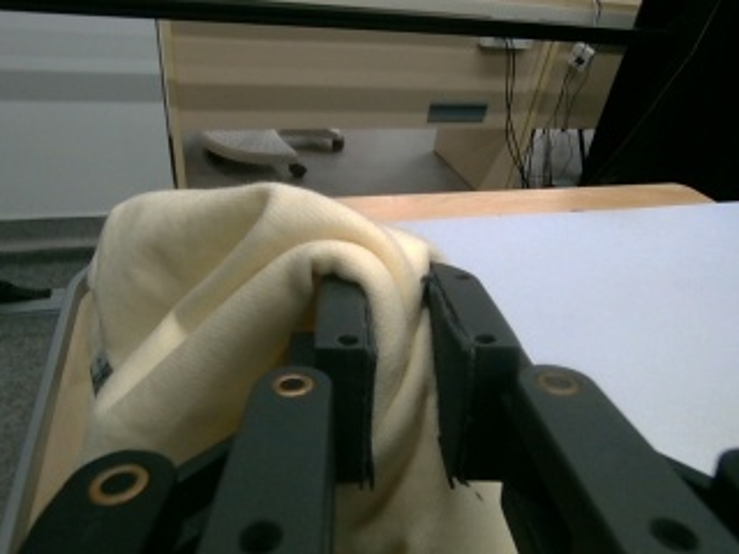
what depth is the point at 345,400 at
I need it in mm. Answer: 79 millimetres
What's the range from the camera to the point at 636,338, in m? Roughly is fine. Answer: 0.44 metres
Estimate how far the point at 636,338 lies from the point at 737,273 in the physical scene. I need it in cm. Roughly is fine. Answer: 21 centimetres
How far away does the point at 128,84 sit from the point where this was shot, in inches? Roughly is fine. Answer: 50 inches
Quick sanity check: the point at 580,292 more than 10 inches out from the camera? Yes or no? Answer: Yes
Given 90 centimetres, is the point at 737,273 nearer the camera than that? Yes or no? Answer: Yes
